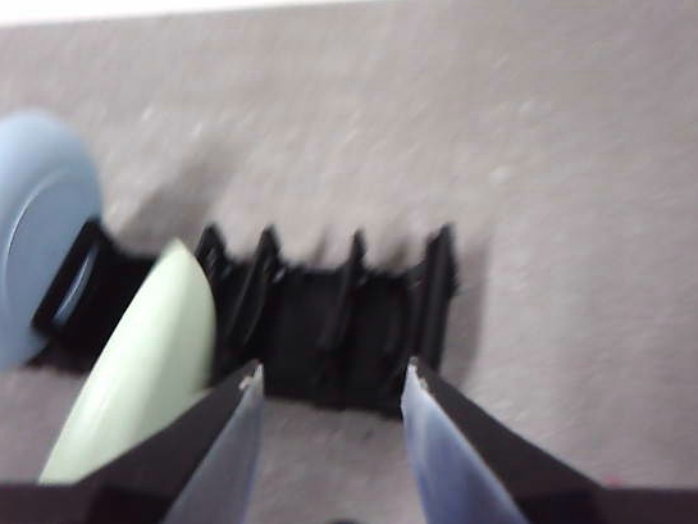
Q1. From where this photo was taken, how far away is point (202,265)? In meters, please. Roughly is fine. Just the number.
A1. 0.46

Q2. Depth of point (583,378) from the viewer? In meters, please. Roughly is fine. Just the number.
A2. 0.41

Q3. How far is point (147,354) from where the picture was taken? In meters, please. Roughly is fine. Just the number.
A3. 0.32

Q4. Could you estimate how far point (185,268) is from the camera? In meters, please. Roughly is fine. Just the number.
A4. 0.37

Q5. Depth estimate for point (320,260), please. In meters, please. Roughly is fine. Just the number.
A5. 0.51

